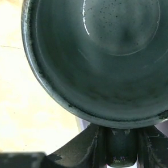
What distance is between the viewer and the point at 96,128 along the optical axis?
4.18 inches

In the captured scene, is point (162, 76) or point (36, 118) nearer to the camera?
point (162, 76)

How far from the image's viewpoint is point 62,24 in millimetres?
103

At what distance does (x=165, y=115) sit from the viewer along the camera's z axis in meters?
0.084

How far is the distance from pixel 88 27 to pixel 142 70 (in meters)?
0.035

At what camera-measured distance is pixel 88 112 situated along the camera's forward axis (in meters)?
0.090

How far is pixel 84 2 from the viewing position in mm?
111

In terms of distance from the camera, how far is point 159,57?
10.8cm

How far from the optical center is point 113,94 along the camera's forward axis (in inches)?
3.98

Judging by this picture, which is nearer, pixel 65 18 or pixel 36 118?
pixel 65 18

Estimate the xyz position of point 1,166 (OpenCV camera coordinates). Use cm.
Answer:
(-1.2, 1.2, 3.5)

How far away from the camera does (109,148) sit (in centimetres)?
8.3

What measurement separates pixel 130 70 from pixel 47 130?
0.403 feet

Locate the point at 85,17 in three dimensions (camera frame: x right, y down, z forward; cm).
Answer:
(0.1, -3.4, 11.4)

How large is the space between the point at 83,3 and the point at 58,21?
0.064 feet

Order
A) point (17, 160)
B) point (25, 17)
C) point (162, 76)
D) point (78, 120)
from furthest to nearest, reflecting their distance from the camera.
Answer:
point (78, 120), point (162, 76), point (25, 17), point (17, 160)
